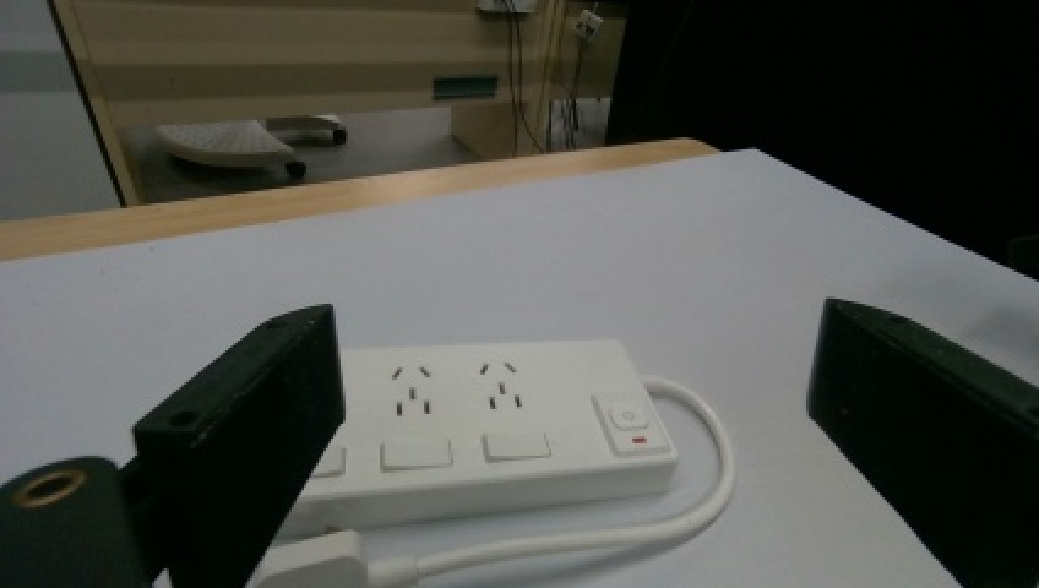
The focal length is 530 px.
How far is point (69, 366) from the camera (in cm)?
27.3
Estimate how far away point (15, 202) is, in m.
1.171
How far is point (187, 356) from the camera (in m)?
0.289
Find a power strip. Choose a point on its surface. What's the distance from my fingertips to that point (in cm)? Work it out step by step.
Where the fingertips would meet: pixel (565, 329), depth ≈ 11.4 cm
Power strip: pixel (488, 427), depth ≈ 24.6 cm
Ahead = object depth - fingertip depth = 24.6 - 11.4 = 13.2 cm
Right of the fingertips ≈ -2.4 cm
Down from the fingertips ≈ 5.4 cm
Distance = √(ahead² + right² + down²) = √(13.2² + (-2.4)² + 5.4²) = 14.5 cm
